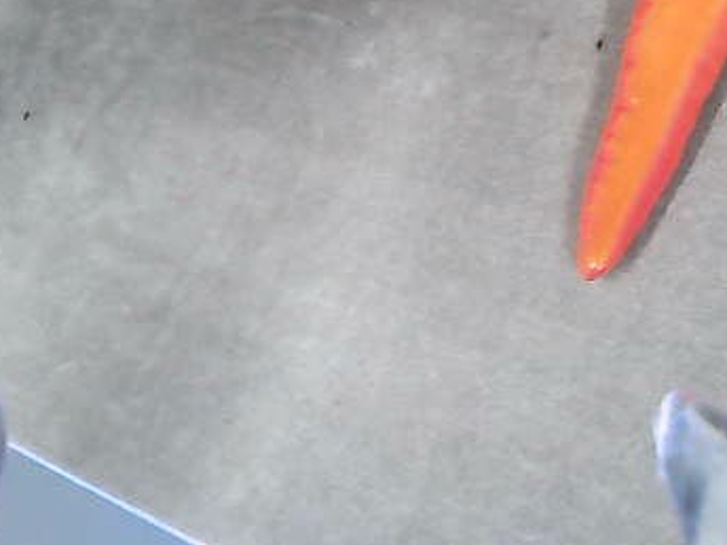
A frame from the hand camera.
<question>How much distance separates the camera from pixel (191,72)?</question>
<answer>47.4 cm</answer>
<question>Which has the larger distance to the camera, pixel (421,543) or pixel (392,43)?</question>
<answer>Pixel (392,43)</answer>
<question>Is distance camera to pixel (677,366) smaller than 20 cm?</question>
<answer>Nope</answer>
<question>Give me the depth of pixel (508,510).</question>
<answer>35.7 cm</answer>
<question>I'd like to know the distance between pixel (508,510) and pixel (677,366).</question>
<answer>8.1 cm</answer>
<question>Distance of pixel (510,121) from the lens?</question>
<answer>40.5 cm</answer>
